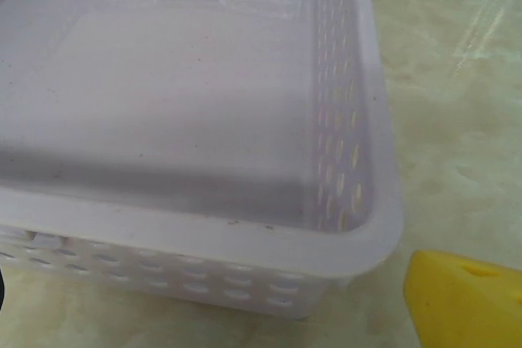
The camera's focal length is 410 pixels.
If we only count the gripper's forward direction, how far is the white basket near [130, 95] from the fingertips? Reply in plain English.
Around 156 millimetres forward.

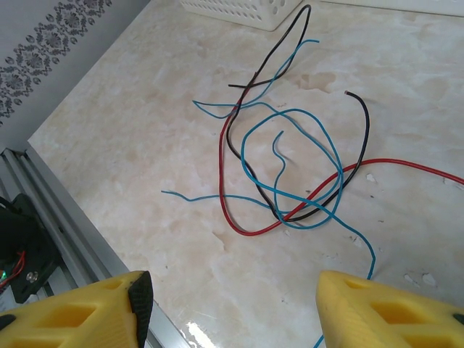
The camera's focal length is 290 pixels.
If we only count the gripper's forward direction, how far is the white basket near [264, 14] from the fingertips? Reply in plain English.
Around 342 millimetres forward.

